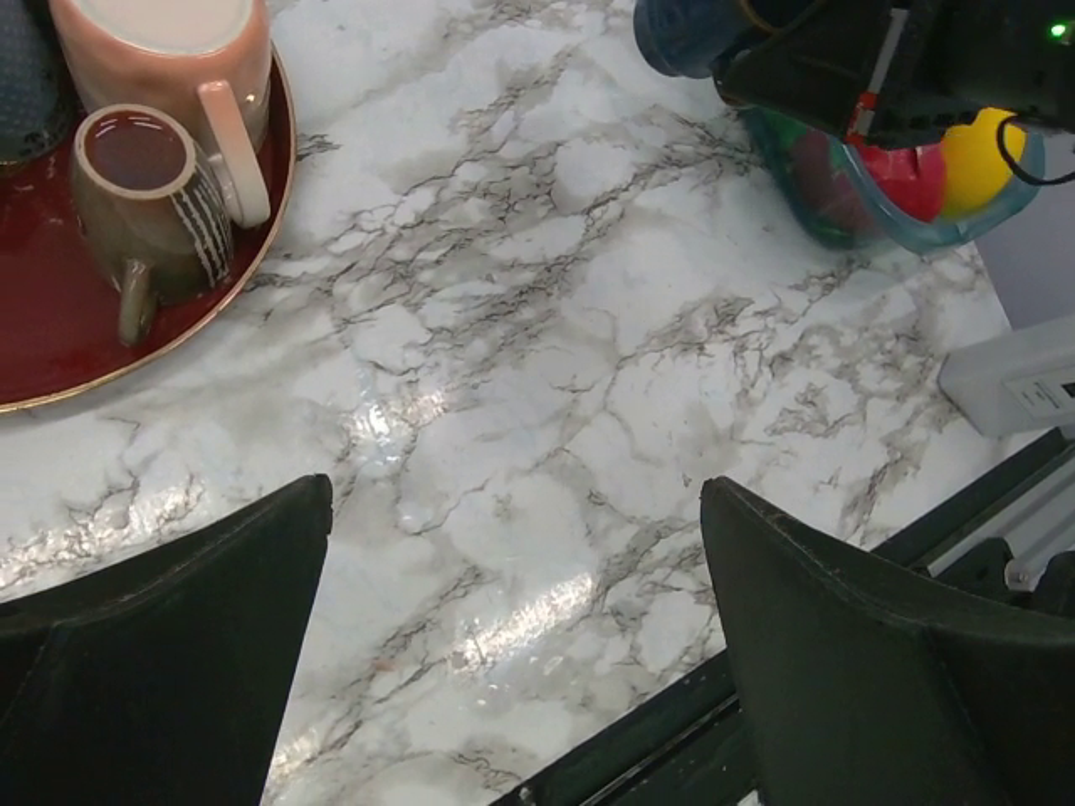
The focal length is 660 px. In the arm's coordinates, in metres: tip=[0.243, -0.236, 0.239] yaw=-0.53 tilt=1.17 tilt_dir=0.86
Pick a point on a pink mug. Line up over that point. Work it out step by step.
Pink mug: pixel (192, 59)
Going straight down, the gripper lands at: (363, 547)
Error right in the image: about -0.097 m
Error up in the image: about 0.193 m
Image right, in the arm's axes = (cos(yaw), sin(yaw)) = (cos(-0.53), sin(-0.53)) = (0.863, -0.506)
Image up, in the arm's axes = (-sin(yaw), cos(yaw)) = (0.506, 0.863)
Move = error right * image right + error up * image up = -0.097 * (0.863, -0.506) + 0.193 * (0.506, 0.863) = (0.014, 0.216) m
Goal = tip + move = (0.243, -0.236) + (0.014, 0.216) = (0.257, -0.020) m
Length of the move = sqrt(0.014^2 + 0.216^2) = 0.216 m
Lined up before moving (within 0.02 m)? 0.216 >= 0.02, so no
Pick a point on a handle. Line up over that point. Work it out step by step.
Handle: pixel (237, 167)
Going straight down, the gripper lands at: (363, 547)
Error right in the image: about -0.077 m
Error up in the image: about 0.168 m
Image right, in the arm's axes = (cos(yaw), sin(yaw)) = (cos(-0.53), sin(-0.53)) = (0.863, -0.506)
Image up, in the arm's axes = (-sin(yaw), cos(yaw)) = (0.506, 0.863)
Move = error right * image right + error up * image up = -0.077 * (0.863, -0.506) + 0.168 * (0.506, 0.863) = (0.019, 0.184) m
Goal = tip + move = (0.243, -0.236) + (0.019, 0.184) = (0.262, -0.052) m
Length of the move = sqrt(0.019^2 + 0.184^2) = 0.185 m
Lined up before moving (within 0.02 m)? 0.185 >= 0.02, so no
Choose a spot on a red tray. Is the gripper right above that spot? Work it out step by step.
Red tray: pixel (61, 351)
Going straight down, the gripper lands at: (363, 547)
Error right in the image: about -0.146 m
Error up in the image: about 0.087 m
Image right, in the arm's axes = (cos(yaw), sin(yaw)) = (cos(-0.53), sin(-0.53)) = (0.863, -0.506)
Image up, in the arm's axes = (-sin(yaw), cos(yaw)) = (0.506, 0.863)
Move = error right * image right + error up * image up = -0.146 * (0.863, -0.506) + 0.087 * (0.506, 0.863) = (-0.082, 0.149) m
Goal = tip + move = (0.243, -0.236) + (-0.082, 0.149) = (0.161, -0.087) m
Length of the move = sqrt((-0.082)^2 + 0.149^2) = 0.170 m
Lined up (within 0.02 m)? 0.170 >= 0.02, so no
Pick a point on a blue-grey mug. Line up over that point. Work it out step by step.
Blue-grey mug: pixel (39, 101)
Going straight down, the gripper lands at: (363, 547)
Error right in the image: about -0.163 m
Error up in the image: about 0.193 m
Image right, in the arm's axes = (cos(yaw), sin(yaw)) = (cos(-0.53), sin(-0.53)) = (0.863, -0.506)
Image up, in the arm's axes = (-sin(yaw), cos(yaw)) = (0.506, 0.863)
Move = error right * image right + error up * image up = -0.163 * (0.863, -0.506) + 0.193 * (0.506, 0.863) = (-0.043, 0.249) m
Goal = tip + move = (0.243, -0.236) + (-0.043, 0.249) = (0.200, 0.013) m
Length of the move = sqrt((-0.043)^2 + 0.249^2) = 0.253 m
Lined up before moving (within 0.02 m)? 0.253 >= 0.02, so no
